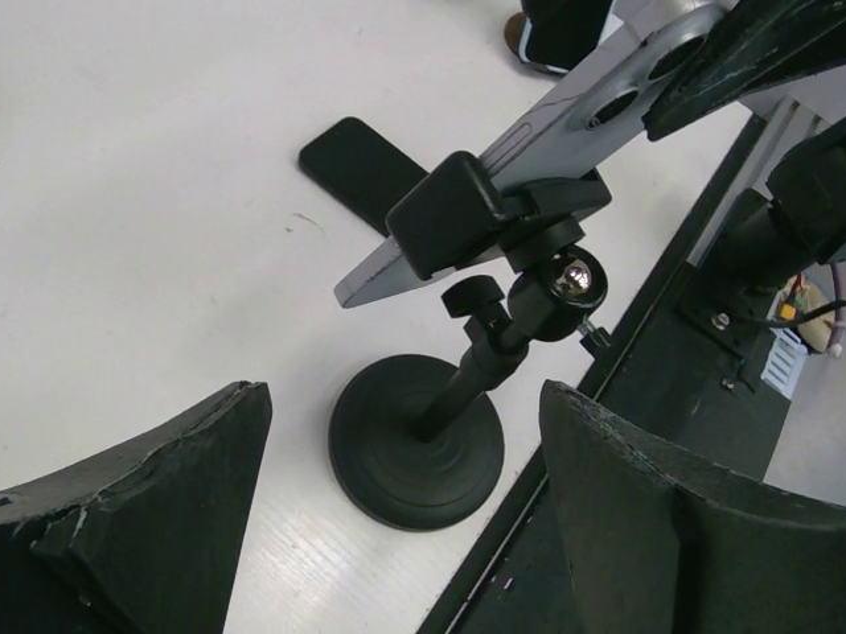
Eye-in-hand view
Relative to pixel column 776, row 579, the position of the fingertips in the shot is higher.
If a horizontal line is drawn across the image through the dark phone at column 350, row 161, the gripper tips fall below it.
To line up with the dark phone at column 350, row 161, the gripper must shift left.
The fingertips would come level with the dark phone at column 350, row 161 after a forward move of 0.312 metres.
